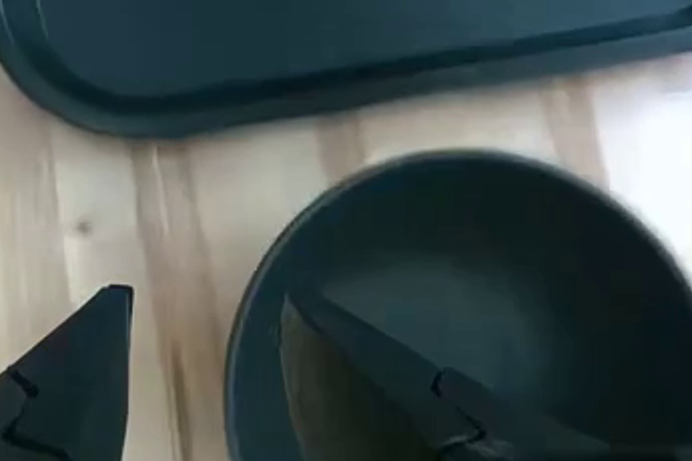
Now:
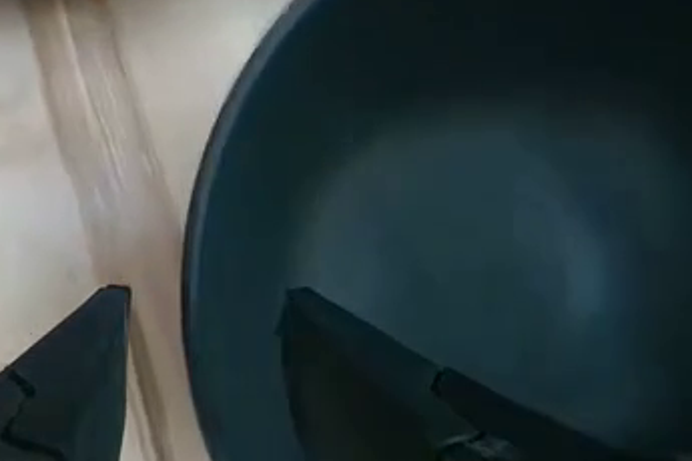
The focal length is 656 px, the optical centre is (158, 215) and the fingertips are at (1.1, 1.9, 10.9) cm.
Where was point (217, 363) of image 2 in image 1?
[242, 406]
